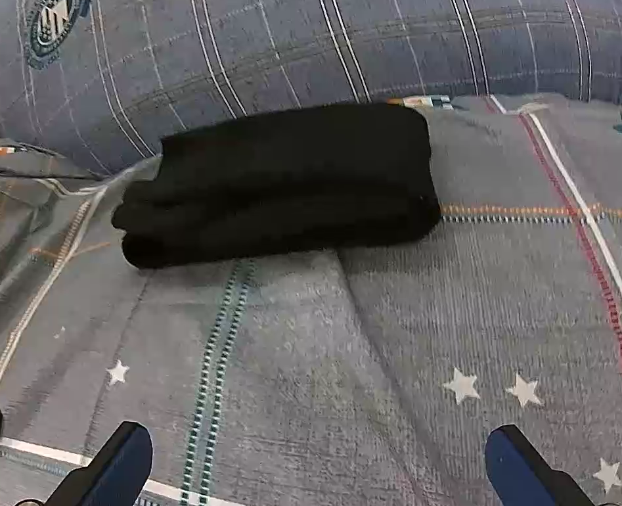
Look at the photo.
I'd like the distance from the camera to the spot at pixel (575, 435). 13.8 centimetres.
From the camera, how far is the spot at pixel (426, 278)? 21.9 centimetres.
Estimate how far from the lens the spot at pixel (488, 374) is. 17.1 centimetres.
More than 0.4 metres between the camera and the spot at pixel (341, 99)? Yes.
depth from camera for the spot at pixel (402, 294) 21.6 centimetres.
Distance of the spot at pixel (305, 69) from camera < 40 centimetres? No.
